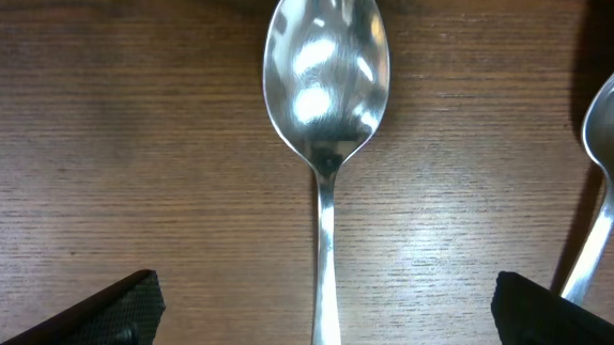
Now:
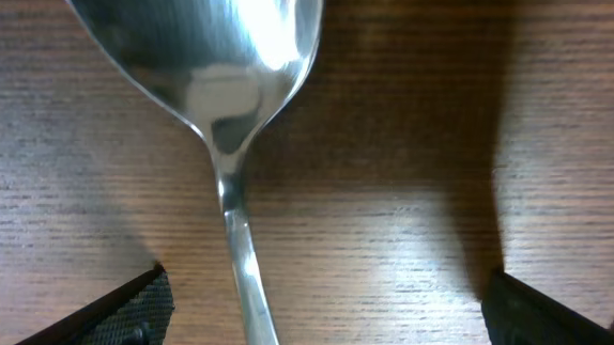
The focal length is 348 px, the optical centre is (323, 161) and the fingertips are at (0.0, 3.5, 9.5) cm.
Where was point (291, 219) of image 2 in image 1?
[352, 216]
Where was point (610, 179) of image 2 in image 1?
[535, 189]
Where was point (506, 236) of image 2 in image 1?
[480, 226]
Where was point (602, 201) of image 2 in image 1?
[533, 202]
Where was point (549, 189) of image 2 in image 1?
[502, 195]
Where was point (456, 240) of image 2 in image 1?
[452, 228]
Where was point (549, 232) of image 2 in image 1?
[504, 222]
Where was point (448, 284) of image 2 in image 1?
[447, 259]
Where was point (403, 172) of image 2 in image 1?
[419, 186]
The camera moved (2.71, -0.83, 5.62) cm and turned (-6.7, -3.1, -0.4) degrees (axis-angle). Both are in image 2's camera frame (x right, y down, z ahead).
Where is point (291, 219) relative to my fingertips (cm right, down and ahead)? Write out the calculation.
Match in image 1: (352, 216)
Lens distortion: small
Without the rotation = (352, 216) rotated by (6.7, 3.1, 0.4) degrees = (370, 175)
Disparity in x = 370 - 291 = 79 px
Pixels from centre = 370 - 323 = 47 px
Depth = (focal length × move right - pixels from centre × move ahead) / disparity = (348 × 2.71 - 47 × 5.62) / 79 = (943.08 - 264.14) / 79 = 678.94 / 79 = 8.6 cm
Right of the camera = (x - centre x) × depth / focal length = (291 - 323) × 8.6 / 348 = -0.8 cm
Down from the camera = (y - centre y) × depth / focal length = (219 - 161) × 8.6 / 348 = 1.4 cm
From the fingertips = (right, down, depth) - fingertips = (-0.8, 1.4, 8.6) - (0.0, 3.5, 9.5) = (-0.8, -2.1, -0.9) cm
Would closing now pinch that exact spot? no
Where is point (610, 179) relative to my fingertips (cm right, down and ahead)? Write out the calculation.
Match in image 1: (535, 189)
Lens distortion: small
Without the rotation = (535, 189) rotated by (6.7, 3.1, 0.4) degrees = (561, 150)
Disparity in x = 561 - 610 = -49 px
Pixels from centre = 561 - 323 = 238 px
Depth = (focal length × move right - pixels from centre × move ahead) / disparity = (348 × 2.71 - 238 × 5.62) / (-49) = (943.08 - 1337.56) / (-49) = -394.48 / (-49) = 8.1 cm
Right of the camera = (x - centre x) × depth / focal length = (610 - 323) × 8.1 / 348 = 6.7 cm
Down from the camera = (y - centre y) × depth / focal length = (179 - 161) × 8.1 / 348 = 0.4 cm
From the fingertips = (right, down, depth) - fingertips = (6.7, 0.4, 8.1) - (0.0, 3.5, 9.5) = (6.7, -3.1, -1.4) cm
Would closing now pinch that exact spot? no
